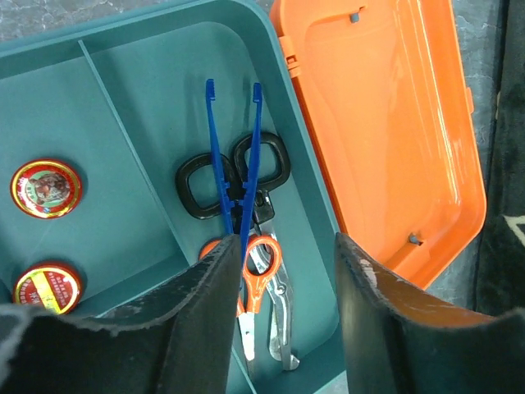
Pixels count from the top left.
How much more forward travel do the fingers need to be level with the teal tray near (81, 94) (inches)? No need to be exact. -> ~2 in
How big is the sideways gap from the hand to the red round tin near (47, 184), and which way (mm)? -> 101 mm left
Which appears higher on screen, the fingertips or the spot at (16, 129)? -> the spot at (16, 129)
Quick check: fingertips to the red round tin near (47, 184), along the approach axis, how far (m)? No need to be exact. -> ~0.02 m
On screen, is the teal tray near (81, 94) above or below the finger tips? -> above
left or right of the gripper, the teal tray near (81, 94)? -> left
